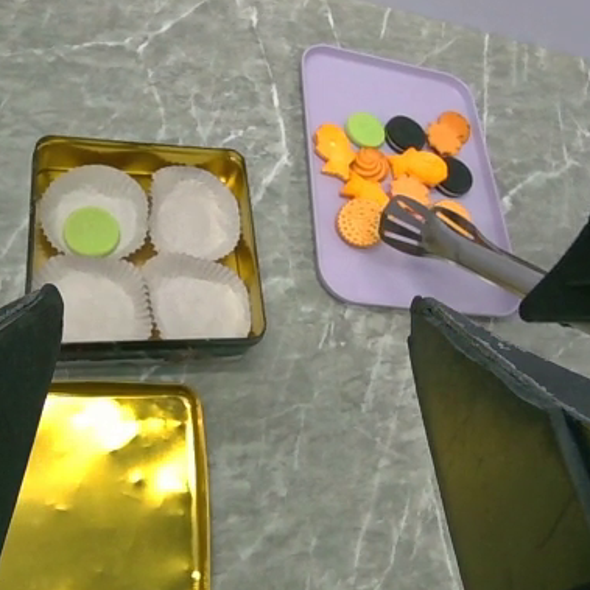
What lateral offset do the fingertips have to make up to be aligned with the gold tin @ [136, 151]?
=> left: 9.9 centimeters
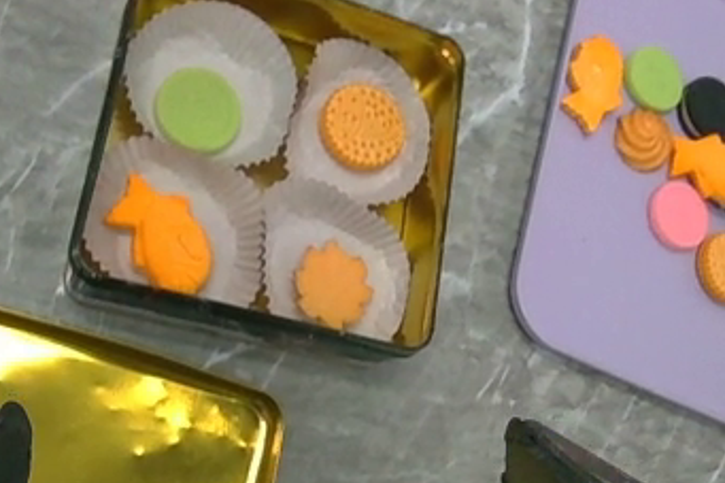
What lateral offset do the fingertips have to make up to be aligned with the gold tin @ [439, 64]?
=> right: 7.6 centimeters
